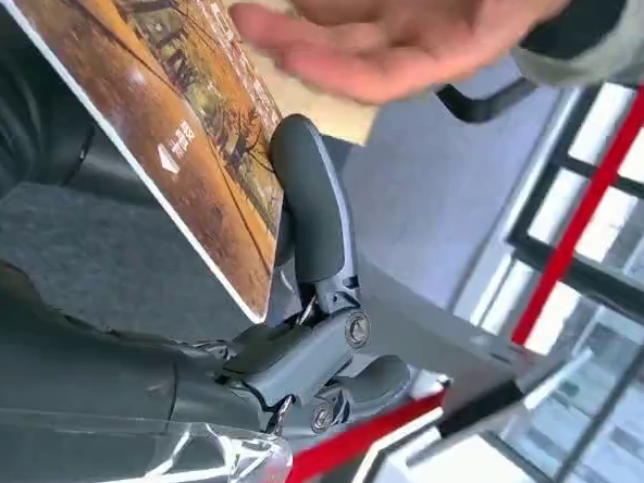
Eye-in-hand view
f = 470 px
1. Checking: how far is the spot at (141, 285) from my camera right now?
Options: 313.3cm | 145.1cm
145.1cm
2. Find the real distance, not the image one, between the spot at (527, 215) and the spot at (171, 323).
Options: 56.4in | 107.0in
107.0in
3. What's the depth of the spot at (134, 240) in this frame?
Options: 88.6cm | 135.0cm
135.0cm
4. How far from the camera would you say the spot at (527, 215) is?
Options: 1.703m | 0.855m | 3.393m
3.393m
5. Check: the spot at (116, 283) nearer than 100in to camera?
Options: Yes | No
Yes
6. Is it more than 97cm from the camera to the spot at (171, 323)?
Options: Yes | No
Yes
